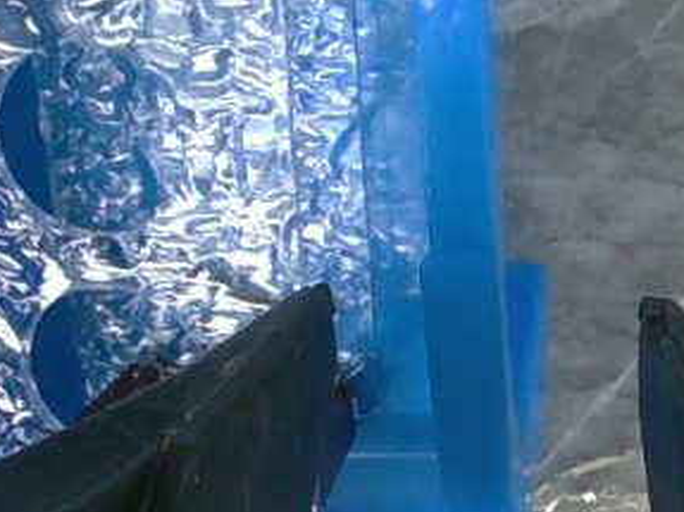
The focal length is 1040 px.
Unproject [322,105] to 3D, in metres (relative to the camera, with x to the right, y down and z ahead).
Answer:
(-0.004, -0.035, 0.245)

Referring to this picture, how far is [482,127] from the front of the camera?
132mm

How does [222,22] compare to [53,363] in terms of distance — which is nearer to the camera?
[222,22]

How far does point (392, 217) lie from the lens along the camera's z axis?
253 mm

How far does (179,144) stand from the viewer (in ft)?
0.62

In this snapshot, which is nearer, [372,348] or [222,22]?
[222,22]

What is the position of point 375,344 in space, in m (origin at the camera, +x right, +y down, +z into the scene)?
(0.009, 0.022, 0.267)

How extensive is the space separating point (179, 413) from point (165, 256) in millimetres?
97

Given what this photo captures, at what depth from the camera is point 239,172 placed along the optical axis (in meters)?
0.19

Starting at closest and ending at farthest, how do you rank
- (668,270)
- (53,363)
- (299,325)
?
(299,325) → (53,363) → (668,270)

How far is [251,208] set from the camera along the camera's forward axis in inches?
7.45

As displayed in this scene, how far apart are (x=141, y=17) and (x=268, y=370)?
0.293 ft

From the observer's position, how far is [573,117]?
0.788ft

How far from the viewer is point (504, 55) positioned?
23.9cm

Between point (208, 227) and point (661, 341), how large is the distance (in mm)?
97

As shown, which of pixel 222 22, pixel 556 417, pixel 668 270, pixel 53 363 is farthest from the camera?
pixel 556 417

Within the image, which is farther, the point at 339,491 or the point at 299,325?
the point at 339,491

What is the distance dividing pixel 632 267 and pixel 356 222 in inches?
2.70

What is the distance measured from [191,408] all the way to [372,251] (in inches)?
6.09

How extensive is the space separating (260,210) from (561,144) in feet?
0.29

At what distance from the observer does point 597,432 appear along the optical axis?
0.27 metres

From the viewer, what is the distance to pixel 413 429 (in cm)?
27.5

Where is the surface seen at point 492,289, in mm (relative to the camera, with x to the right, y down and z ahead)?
(21, 4, 139)
